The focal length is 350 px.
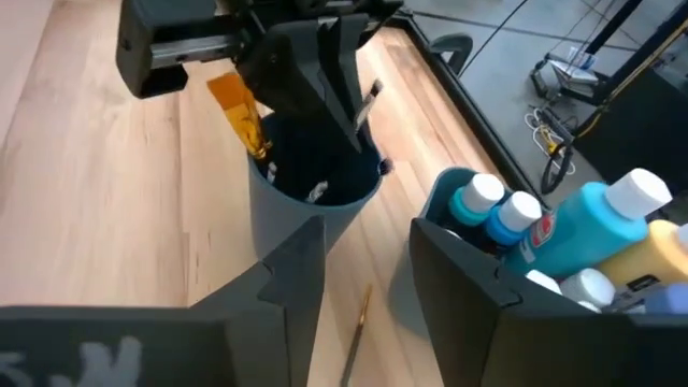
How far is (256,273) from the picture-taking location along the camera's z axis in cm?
7.0

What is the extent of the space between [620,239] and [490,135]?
27.7 centimetres

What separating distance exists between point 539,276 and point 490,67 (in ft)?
8.944

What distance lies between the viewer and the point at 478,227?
294 millimetres

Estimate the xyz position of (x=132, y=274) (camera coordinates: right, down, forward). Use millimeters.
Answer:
(-156, 60, 258)

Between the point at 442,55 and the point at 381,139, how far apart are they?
0.254 metres

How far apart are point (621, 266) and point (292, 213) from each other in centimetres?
23.5

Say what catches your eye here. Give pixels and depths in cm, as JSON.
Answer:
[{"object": "light wood table", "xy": [98, 216], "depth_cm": 27.7}, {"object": "loose wooden brush", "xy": [357, 333], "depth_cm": 27.7}]

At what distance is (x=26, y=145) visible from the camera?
0.297 m

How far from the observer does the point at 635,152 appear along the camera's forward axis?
1922mm

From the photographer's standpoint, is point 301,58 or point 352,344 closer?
point 301,58

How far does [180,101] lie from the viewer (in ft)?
1.241

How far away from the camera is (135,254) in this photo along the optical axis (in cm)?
26.8

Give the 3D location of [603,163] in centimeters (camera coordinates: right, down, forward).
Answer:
(157.4, -18.8, 206.4)

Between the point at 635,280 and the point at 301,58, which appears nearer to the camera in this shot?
the point at 301,58

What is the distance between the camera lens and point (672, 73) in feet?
6.101

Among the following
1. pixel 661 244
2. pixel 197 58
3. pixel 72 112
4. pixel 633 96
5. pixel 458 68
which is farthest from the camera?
pixel 633 96

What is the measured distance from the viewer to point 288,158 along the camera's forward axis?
0.729ft
